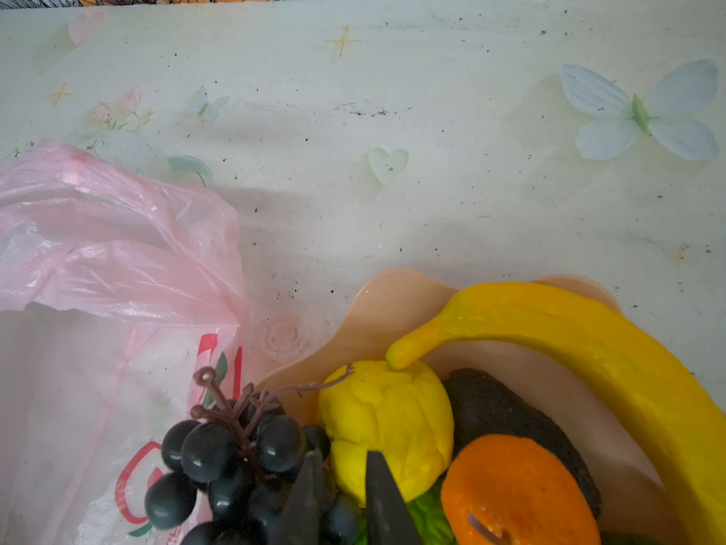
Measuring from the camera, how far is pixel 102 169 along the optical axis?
16.0 cm

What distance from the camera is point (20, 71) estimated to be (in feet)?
1.238

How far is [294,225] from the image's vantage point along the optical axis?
0.883 feet

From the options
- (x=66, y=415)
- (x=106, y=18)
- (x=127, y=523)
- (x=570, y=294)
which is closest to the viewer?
(x=570, y=294)

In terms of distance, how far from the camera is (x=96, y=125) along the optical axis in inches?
13.14

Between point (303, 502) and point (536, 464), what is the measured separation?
3.94 inches

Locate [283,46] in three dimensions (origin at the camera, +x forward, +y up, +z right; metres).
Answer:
(0.330, 0.212, -0.081)

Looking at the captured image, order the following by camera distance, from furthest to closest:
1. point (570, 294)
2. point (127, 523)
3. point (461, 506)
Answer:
point (127, 523) > point (570, 294) > point (461, 506)

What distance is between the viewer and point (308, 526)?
2.49 inches

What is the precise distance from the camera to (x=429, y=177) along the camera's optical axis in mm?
266

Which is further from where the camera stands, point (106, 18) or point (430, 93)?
point (106, 18)

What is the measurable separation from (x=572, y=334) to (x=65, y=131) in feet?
1.599

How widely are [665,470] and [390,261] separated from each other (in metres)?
0.173

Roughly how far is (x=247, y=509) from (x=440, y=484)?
0.095 m

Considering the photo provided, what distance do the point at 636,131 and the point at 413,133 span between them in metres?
0.162

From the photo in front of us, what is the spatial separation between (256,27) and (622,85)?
0.338 metres

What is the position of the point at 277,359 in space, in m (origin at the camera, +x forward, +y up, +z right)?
(0.238, -0.062, -0.065)

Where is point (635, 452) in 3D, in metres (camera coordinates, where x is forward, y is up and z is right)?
(0.172, -0.087, 0.139)

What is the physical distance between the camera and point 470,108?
0.281 metres

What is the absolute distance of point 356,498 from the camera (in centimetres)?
13.9

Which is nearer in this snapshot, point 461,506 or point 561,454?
point 461,506

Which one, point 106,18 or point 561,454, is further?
point 106,18

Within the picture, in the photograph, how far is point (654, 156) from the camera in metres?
0.250
